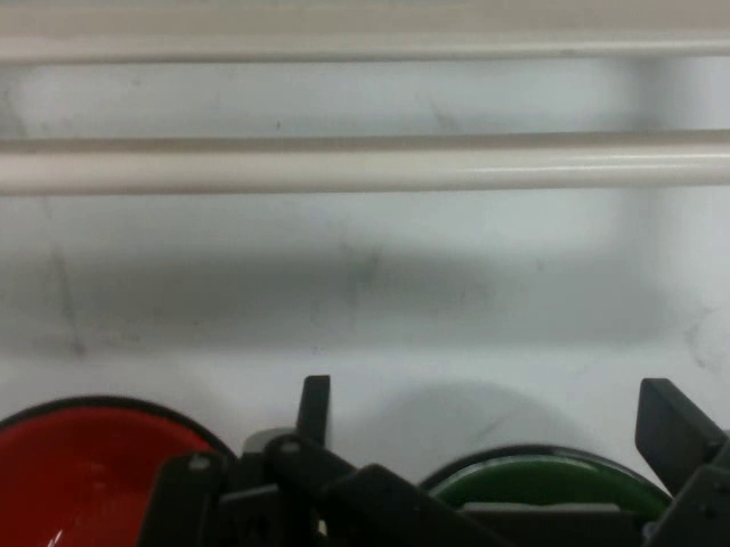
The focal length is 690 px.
Depth check: which is nearer the camera, the point at (646, 99) or the point at (88, 403)?
the point at (88, 403)
Is it the point at (56, 43) or the point at (187, 434) that's farther from the camera?
the point at (187, 434)
Range to the point at (532, 24)? A rough figure will do.
22 cm
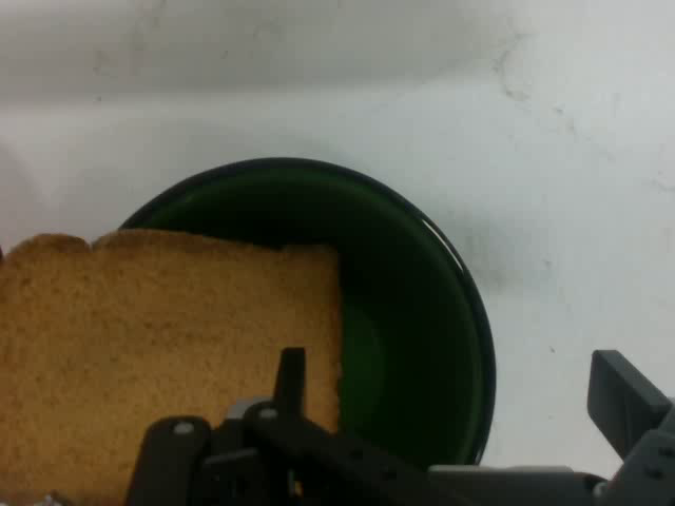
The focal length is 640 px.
Range to the point at (342, 292)? A rough figure will do.
28 cm
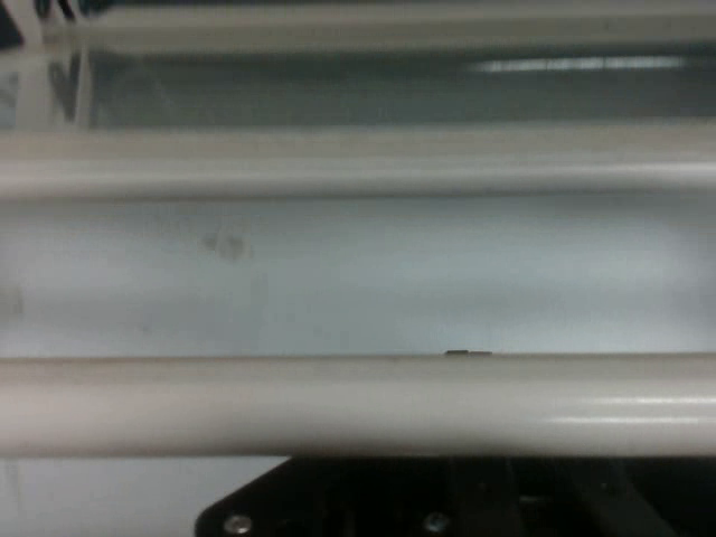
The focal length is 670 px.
Range to the point at (123, 293)? A rough figure will do.
32 cm
